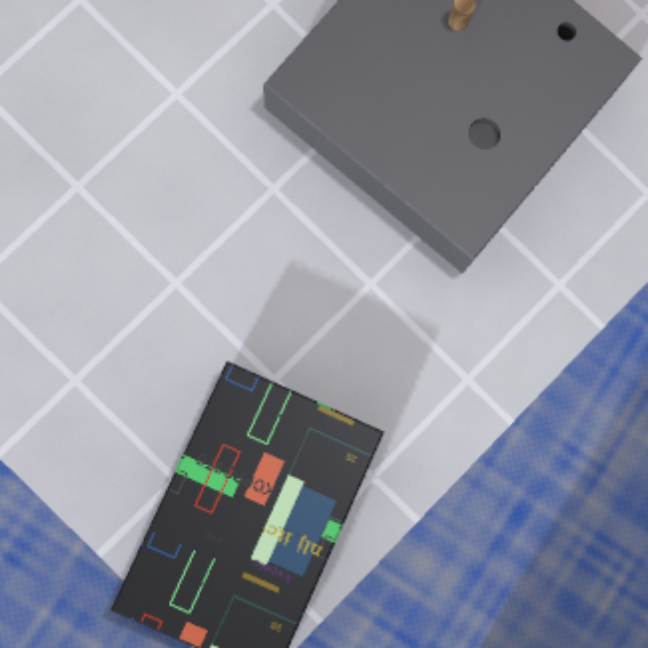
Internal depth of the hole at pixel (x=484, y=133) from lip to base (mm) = 4
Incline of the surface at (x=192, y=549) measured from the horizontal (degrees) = 0
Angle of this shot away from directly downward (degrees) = 10
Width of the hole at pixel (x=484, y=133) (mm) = 10
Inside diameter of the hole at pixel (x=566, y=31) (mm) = 6
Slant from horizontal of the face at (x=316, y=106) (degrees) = 0
